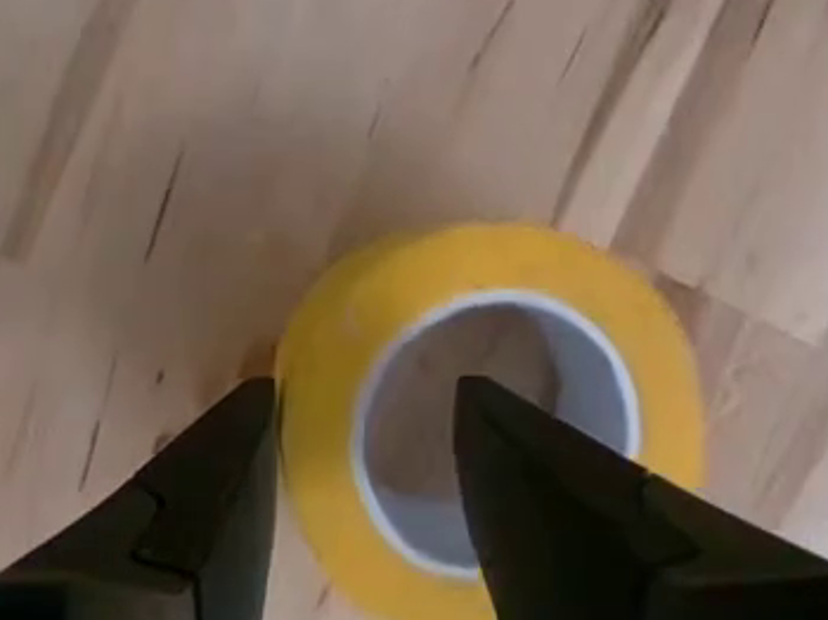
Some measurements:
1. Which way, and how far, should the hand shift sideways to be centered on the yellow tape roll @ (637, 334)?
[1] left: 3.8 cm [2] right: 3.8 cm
[2] right: 3.8 cm
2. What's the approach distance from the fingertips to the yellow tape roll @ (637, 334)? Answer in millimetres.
5 mm.
